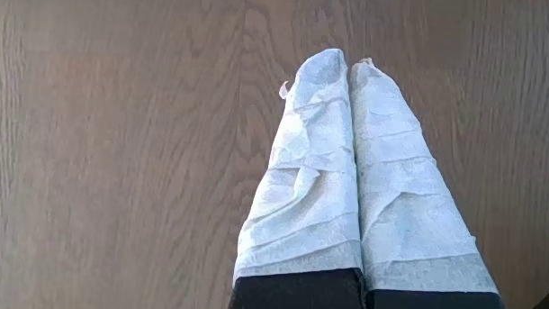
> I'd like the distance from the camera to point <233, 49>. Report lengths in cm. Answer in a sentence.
I'd say 70.4 centimeters.
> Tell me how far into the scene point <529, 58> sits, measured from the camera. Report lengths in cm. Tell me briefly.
Roughly 68.8 centimeters from the viewpoint.
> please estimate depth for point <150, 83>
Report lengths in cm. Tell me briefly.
Somewhere near 70.7 centimeters.
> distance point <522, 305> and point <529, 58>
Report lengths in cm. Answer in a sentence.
The distance is about 28.9 centimeters.
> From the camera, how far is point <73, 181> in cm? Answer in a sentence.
I'd estimate 70.8 centimeters.
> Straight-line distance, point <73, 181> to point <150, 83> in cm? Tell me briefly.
About 14.9 centimeters apart.
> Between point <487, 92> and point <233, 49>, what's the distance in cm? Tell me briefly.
Close to 30.9 centimeters.
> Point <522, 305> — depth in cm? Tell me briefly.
About 67.8 centimeters from the camera.
